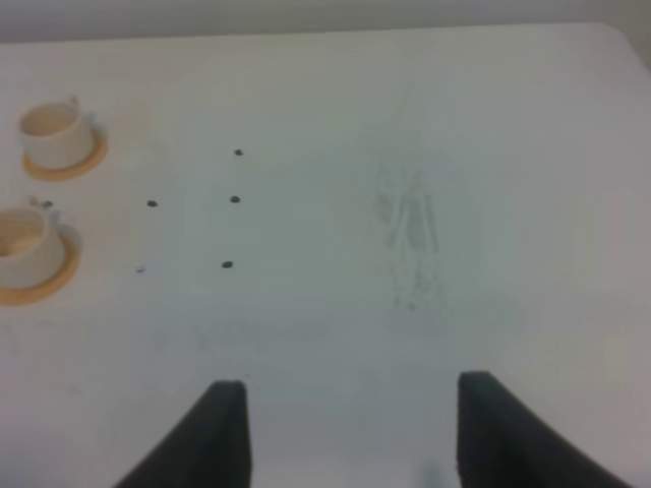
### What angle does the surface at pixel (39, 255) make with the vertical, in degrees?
0

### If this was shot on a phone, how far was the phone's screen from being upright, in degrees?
47

